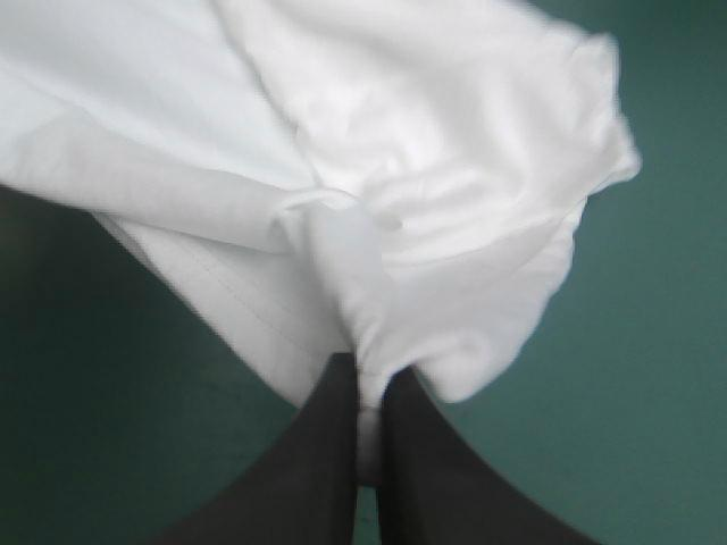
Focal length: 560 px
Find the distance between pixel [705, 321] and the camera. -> roughly 12.9 inches
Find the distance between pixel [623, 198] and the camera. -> roughly 13.1 inches
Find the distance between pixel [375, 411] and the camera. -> roughly 4.1 inches
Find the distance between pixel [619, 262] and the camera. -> roughly 12.9 inches
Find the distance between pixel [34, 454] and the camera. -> roughly 11.6 inches
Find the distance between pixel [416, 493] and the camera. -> roughly 2.8 inches
